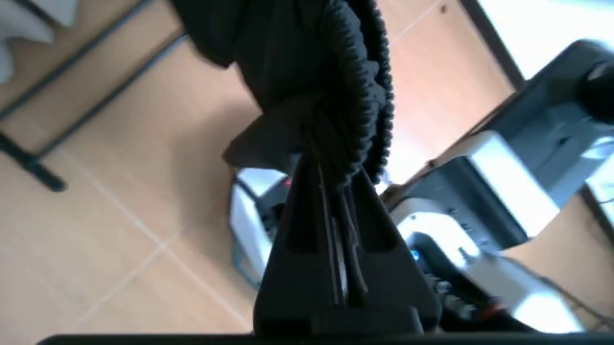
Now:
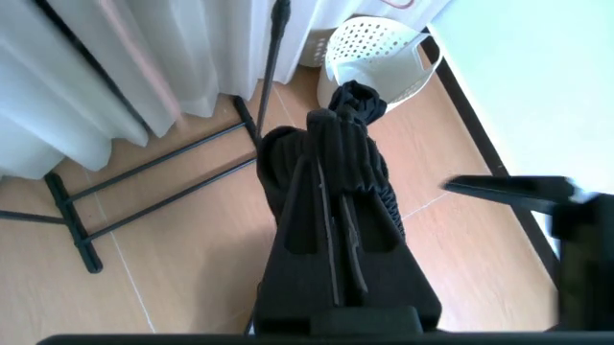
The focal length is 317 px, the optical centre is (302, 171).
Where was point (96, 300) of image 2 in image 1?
[74, 216]
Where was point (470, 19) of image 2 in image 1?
out of view
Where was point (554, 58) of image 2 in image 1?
out of view
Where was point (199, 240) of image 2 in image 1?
[157, 134]
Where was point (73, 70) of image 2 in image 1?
out of view
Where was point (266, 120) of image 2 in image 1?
out of view
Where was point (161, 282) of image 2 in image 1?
[134, 184]
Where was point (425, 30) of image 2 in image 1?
out of view
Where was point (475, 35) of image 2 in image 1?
out of view
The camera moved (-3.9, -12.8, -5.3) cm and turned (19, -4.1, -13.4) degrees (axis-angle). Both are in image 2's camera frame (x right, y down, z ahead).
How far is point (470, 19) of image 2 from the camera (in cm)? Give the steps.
Match in image 1: out of view, so can't triangulate
Depth by eye ≈ 135.8 cm
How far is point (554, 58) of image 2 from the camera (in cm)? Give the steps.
Match in image 1: out of view, so can't triangulate
Depth by eye ≈ 113.4 cm
